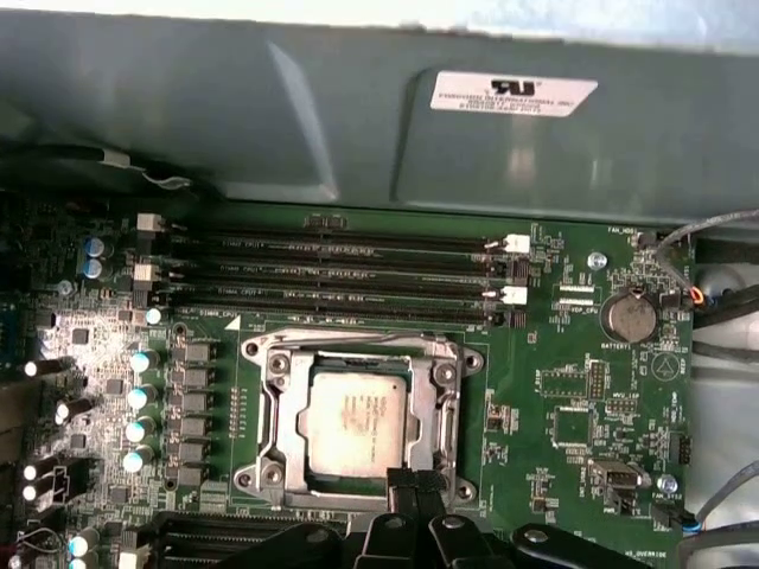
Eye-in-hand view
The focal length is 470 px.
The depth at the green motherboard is 20 cm.
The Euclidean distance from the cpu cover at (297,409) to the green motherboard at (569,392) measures 12 cm.
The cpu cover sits 19 cm from the camera.
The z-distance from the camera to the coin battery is 20 cm.
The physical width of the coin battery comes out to 2 cm.
